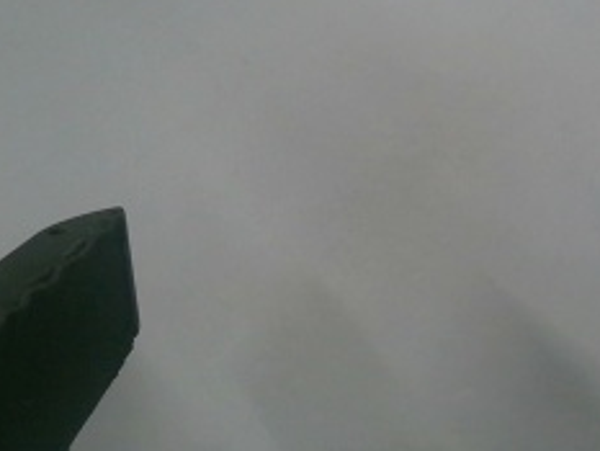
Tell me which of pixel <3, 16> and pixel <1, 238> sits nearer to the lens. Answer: pixel <1, 238>
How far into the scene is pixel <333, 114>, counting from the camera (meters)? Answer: 0.151
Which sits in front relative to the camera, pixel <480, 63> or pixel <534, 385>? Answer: pixel <534, 385>
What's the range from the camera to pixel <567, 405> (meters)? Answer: 0.112
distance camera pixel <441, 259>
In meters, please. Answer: 0.129
